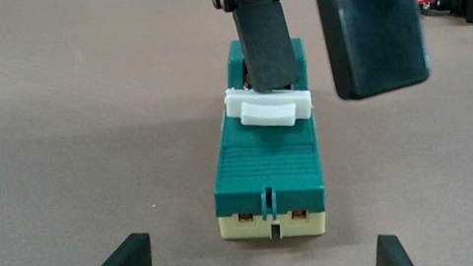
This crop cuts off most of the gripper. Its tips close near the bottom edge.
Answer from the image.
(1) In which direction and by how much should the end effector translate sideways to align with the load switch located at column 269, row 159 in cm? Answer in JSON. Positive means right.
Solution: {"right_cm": 0.3}
